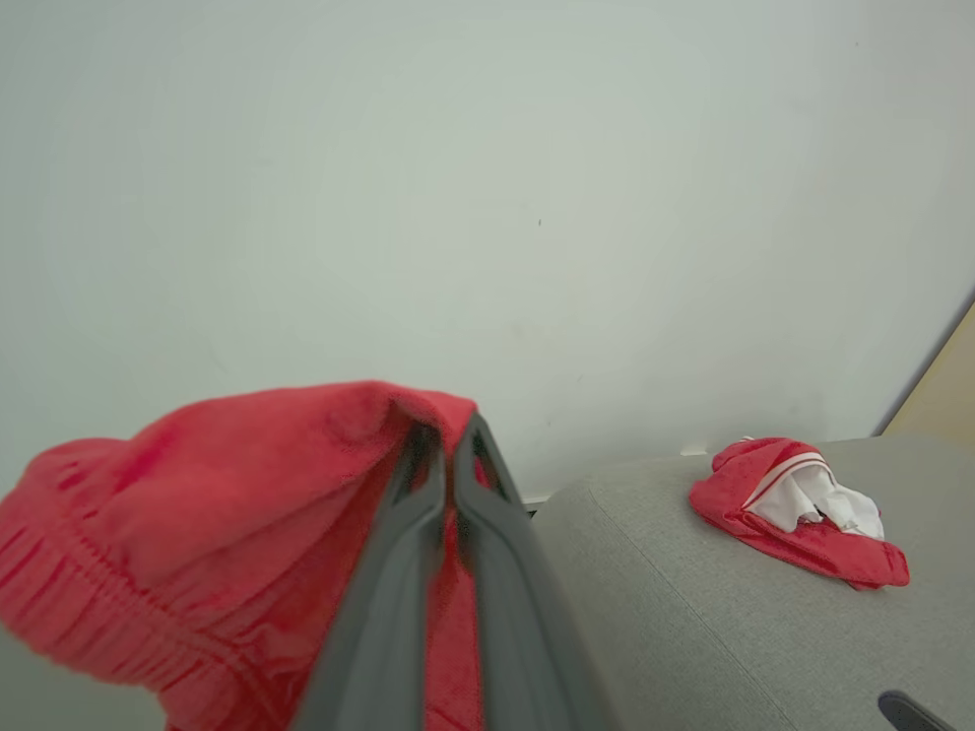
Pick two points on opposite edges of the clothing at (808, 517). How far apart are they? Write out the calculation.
True span: about 10.5 cm
Edge pixels: (786, 560), (832, 475)
Span in pixels = sqrt((832 - 786)^2 + (560 - 475)^2) = 97 px
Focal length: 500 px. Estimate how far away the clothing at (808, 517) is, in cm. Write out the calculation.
Depth = focal length * true span / span in pixels = 500 * 10.5 / 97 = 54.1 cm
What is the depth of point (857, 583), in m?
0.51
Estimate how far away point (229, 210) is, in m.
0.54
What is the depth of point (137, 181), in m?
0.50
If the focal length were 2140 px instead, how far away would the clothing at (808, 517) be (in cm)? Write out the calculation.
Depth = focal length * true span / span in pixels = 2140 * 10.5 / 97 = 231.6 cm
